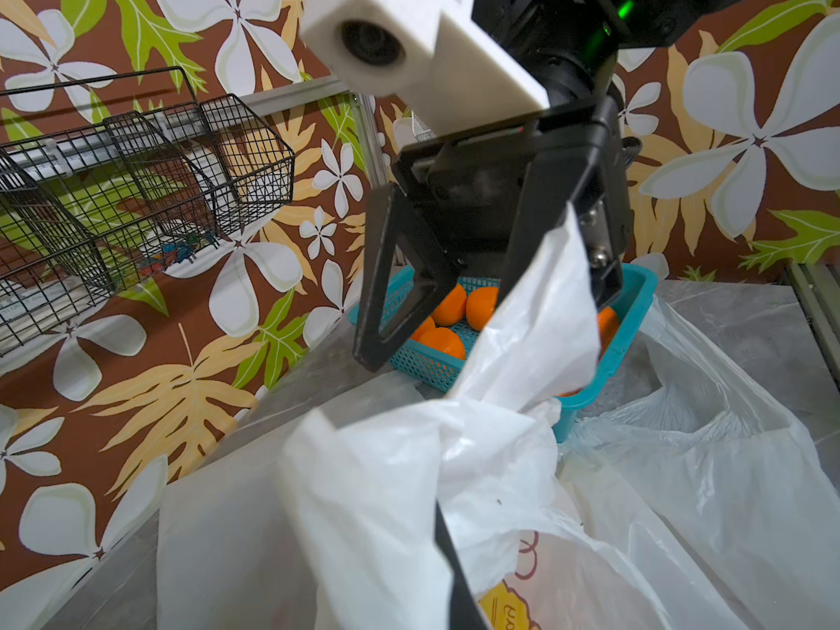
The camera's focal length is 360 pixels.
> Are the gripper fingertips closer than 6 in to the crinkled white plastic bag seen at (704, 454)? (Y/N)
N.
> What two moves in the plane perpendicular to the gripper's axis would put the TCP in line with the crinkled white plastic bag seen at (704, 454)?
9.5 in right / 5.8 in down.
